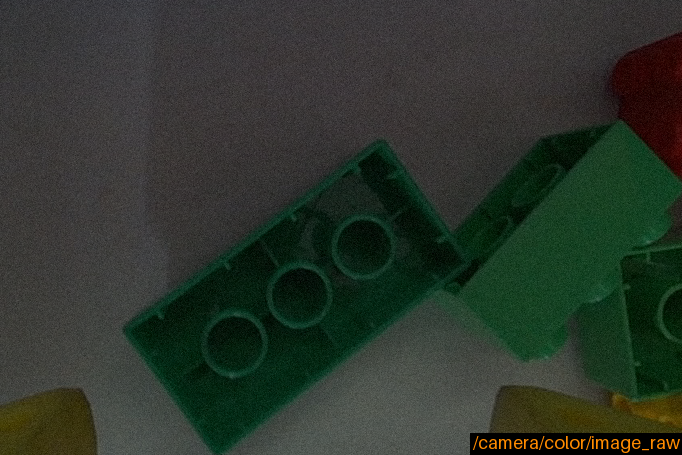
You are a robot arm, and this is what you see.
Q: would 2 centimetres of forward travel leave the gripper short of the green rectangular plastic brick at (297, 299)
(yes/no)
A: Yes
